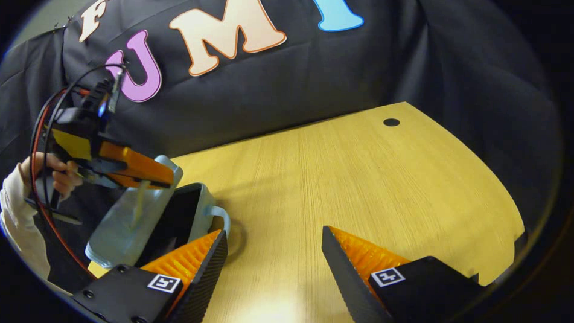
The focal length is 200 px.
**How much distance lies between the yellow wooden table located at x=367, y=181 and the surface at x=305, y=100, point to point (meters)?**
0.411 m.

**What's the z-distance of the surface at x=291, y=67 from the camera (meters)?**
0.591 m.

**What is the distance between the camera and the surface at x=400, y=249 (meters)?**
0.248 m.

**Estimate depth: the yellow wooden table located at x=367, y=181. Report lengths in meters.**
0.409 m.

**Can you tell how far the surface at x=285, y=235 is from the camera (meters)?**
0.355 m.

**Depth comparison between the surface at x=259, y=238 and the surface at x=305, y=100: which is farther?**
The surface at x=305, y=100.

